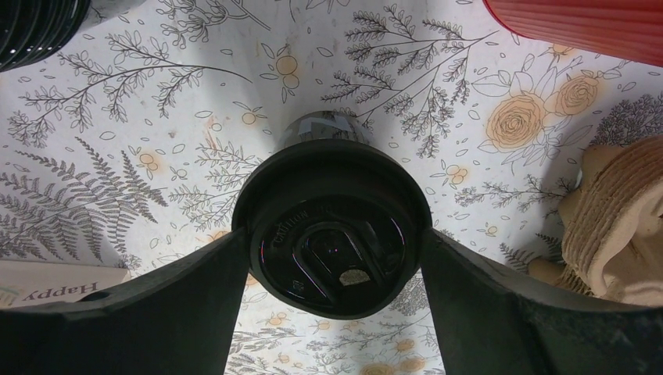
Depth estimate for the takeout coffee at (332, 226), please.
The camera is 13.6 centimeters from the takeout coffee at (332, 226).

